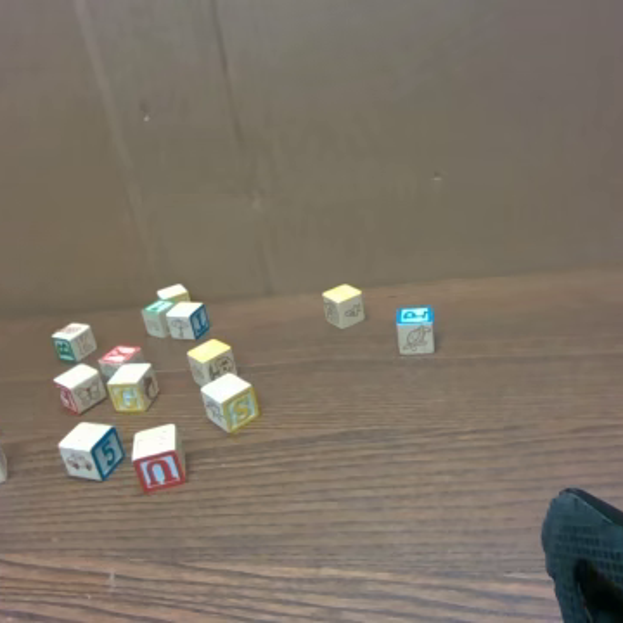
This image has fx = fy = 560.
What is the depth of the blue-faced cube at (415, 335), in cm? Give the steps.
True size ≈ 4.0 cm
Edges: (415, 307), (415, 353)
Size in the image = 353 - 307 = 46 px
Depth = focal length × true size / size in the image = 560 × 4.0 / 46 = 48.7 cm
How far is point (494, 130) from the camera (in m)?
0.536
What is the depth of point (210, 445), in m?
0.422
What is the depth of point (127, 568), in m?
0.329
